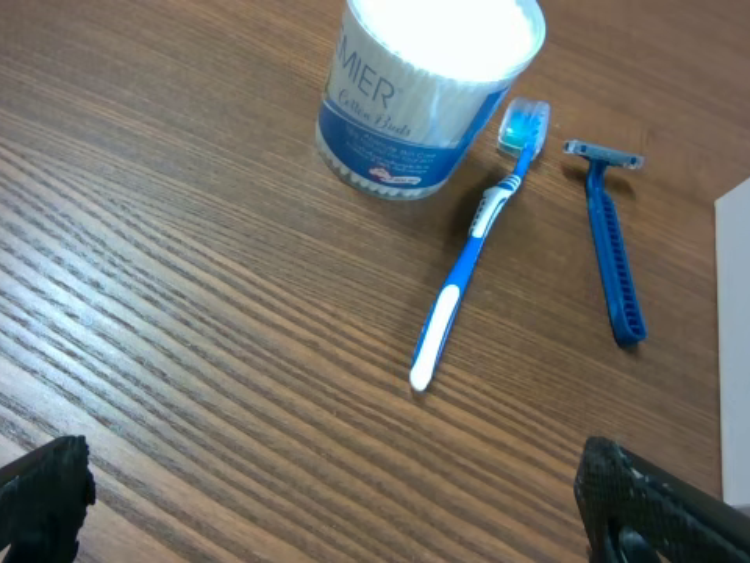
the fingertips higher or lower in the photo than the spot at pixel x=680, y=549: higher
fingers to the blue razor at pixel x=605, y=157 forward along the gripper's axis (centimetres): 20
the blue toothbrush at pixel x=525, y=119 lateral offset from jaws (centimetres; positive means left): -11
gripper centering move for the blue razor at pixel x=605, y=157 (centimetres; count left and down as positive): -15, -1
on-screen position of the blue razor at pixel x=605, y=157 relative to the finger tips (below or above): above
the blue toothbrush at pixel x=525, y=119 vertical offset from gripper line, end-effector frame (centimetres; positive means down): -3
